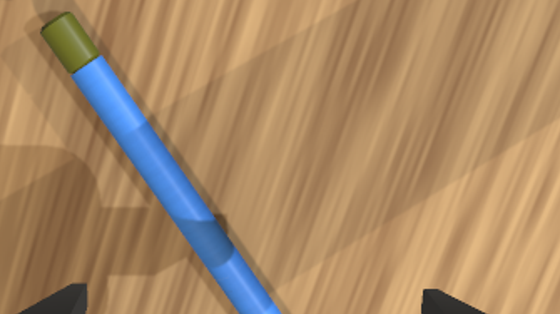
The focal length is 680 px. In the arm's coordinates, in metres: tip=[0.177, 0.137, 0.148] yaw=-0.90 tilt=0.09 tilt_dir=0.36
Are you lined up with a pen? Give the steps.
Pen: pixel (173, 189)
Where the gripper would land: (239, 222)
Gap right in the picture ≈ -0.020 m
Gap up in the picture ≈ 0.012 m
Picture right, in the arm's axes = (cos(yaw), sin(yaw)) = (cos(-0.90), sin(-0.90)) = (0.622, -0.783)
Picture up, in the arm's axes = (-sin(yaw), cos(yaw)) = (0.783, 0.622)
Move = gap right * picture right + gap up * picture up = -0.020 * (0.622, -0.783) + 0.012 * (0.783, 0.622) = (-0.003, 0.023) m
Goal = tip + move = (0.177, 0.137) + (-0.003, 0.023) = (0.174, 0.160) m
Length of the move = sqrt((-0.003)^2 + 0.023^2) = 0.023 m
Lined up (within 0.02 m)? 0.023 >= 0.02, so no
